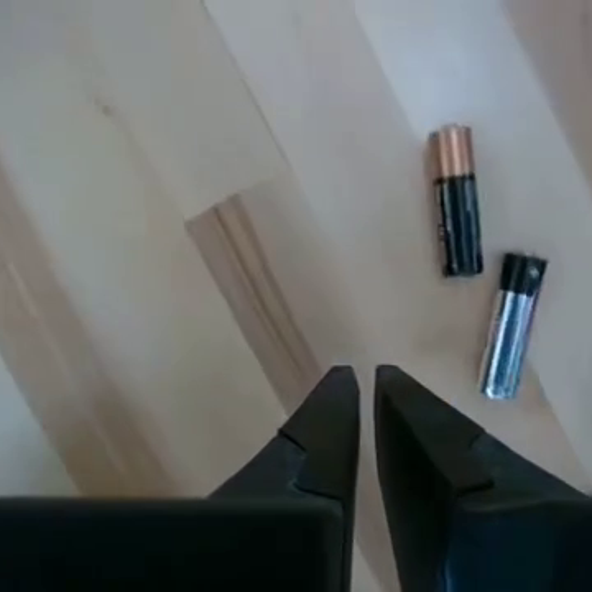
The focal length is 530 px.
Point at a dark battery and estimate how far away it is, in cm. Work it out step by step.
Location: (451, 140)
Endpoints: (450, 125), (462, 274)
Size in the image = sqrt((462 - 450)^2 + (274 - 125)^2) = 149 px
Physical size: about 4.9 cm
Distance from the camera = focal length * physical size / size in the image = 530 * 4.9 / 149 = 17.4 cm
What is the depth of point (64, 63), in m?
0.190
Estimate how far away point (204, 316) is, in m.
0.195
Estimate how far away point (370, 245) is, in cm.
18.7
